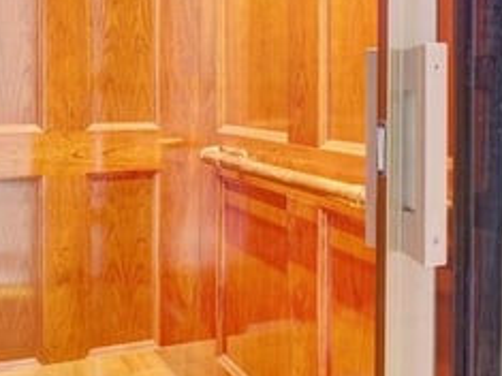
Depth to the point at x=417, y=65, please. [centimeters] 90.6 cm
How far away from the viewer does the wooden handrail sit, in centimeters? 181.8 cm
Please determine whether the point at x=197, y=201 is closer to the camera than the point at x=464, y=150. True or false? false
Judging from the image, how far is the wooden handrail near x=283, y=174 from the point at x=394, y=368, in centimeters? 91.0 cm
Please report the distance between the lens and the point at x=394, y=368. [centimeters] 91.9 cm
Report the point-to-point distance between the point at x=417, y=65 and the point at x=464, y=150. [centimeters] 12.7 cm
